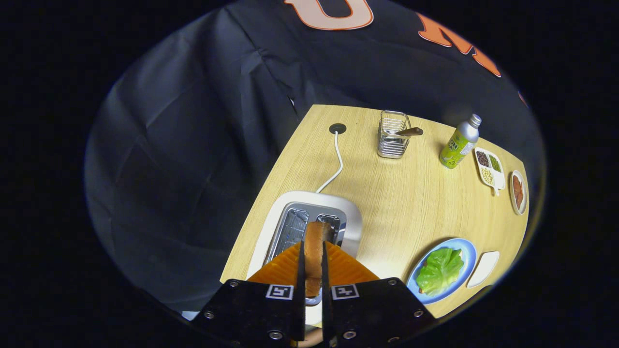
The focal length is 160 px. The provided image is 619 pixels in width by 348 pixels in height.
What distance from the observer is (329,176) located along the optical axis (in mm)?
402

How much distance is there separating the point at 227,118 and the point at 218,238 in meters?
0.642

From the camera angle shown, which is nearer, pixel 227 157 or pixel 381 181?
pixel 381 181

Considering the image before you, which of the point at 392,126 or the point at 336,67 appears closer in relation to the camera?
the point at 392,126

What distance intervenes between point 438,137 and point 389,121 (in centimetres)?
21.2

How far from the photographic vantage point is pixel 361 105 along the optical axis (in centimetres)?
66.7

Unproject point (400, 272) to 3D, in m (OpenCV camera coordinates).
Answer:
(0.184, 0.224, 0.243)

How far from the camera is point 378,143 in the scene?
371 mm

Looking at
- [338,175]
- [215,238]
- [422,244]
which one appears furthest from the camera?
[215,238]

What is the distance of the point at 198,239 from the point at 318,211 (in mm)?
635

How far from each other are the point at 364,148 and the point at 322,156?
0.396 feet

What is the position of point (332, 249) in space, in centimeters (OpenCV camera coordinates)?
(1.6, 6.8, 12.5)

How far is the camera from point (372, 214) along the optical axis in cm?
32.8

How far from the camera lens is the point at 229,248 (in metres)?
0.648

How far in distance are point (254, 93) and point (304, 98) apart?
0.947 ft

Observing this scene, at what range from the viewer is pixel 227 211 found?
25.74 inches

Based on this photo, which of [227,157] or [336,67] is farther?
[227,157]

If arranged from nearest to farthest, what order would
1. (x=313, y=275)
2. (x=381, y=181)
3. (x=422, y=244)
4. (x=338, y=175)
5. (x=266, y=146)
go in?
(x=313, y=275)
(x=422, y=244)
(x=381, y=181)
(x=338, y=175)
(x=266, y=146)

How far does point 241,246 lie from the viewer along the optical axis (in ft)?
1.181

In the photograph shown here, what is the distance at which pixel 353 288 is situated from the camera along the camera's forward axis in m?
0.063

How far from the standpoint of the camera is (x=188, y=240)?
0.455 meters

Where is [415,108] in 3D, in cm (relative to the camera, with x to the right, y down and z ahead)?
(42.7, -34.3, 49.8)

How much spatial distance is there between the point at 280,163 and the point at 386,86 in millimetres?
547
